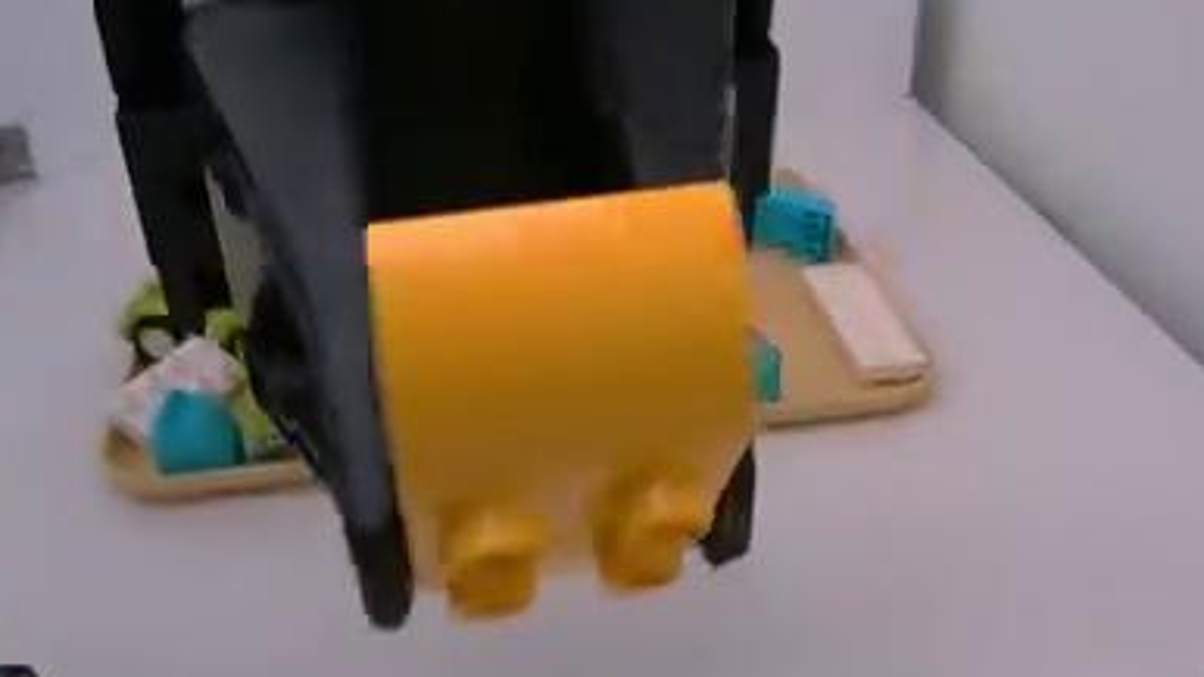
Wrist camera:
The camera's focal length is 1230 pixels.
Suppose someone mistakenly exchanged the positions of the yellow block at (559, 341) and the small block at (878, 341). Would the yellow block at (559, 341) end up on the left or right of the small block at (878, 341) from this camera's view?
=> right
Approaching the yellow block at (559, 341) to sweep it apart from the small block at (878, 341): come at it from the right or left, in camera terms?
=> right
